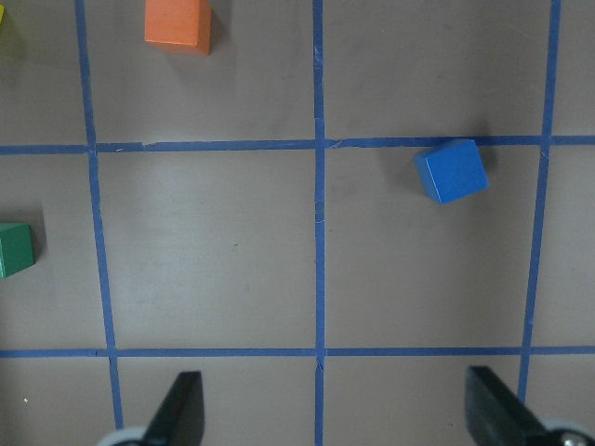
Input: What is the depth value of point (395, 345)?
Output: It's about 0.495 meters away.
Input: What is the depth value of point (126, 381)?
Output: It's about 0.509 meters away.
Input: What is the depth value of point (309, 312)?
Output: It's about 0.490 meters away.
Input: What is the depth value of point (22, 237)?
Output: It's about 0.467 meters away.
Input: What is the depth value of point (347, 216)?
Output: It's about 0.468 meters away.
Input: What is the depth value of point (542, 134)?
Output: It's about 0.447 meters away.
